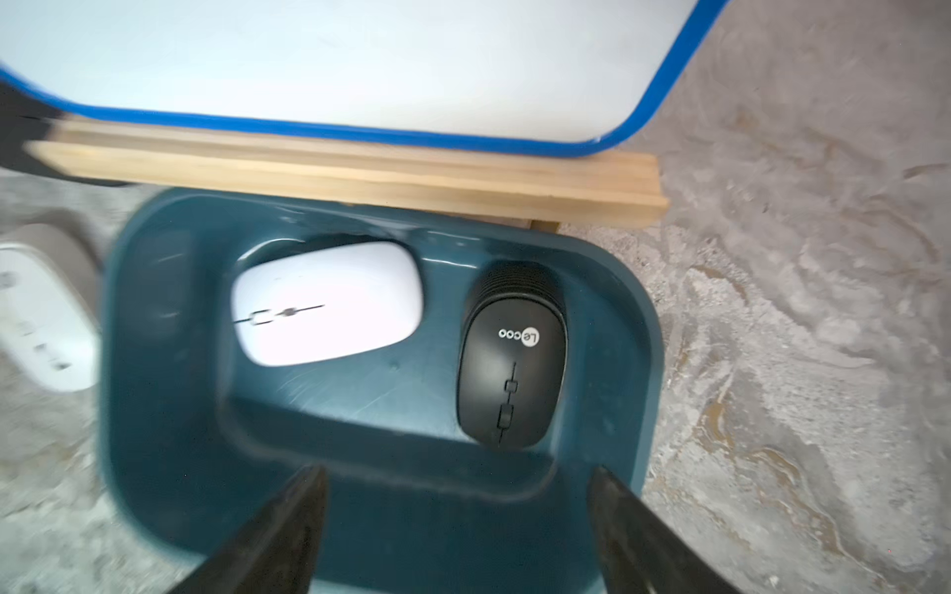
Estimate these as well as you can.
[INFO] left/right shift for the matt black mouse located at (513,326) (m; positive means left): -0.03
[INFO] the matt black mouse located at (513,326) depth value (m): 0.18
